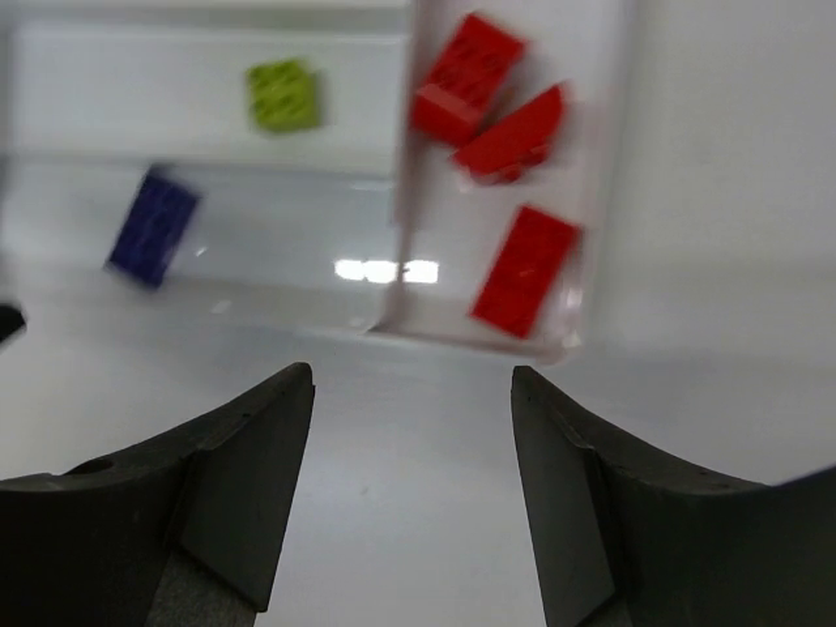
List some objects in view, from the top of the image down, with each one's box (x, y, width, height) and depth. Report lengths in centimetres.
- clear plastic tray: [0, 0, 632, 361]; 28.4 cm
- red toy block: [411, 13, 115, 133]; 23.6 cm
- green toy block: [247, 59, 73, 74]; 26.4 cm
- red toy block: [452, 85, 115, 98]; 23.9 cm
- blue toy block: [108, 169, 92, 120]; 28.9 cm
- red toy block: [470, 205, 111, 133]; 25.2 cm

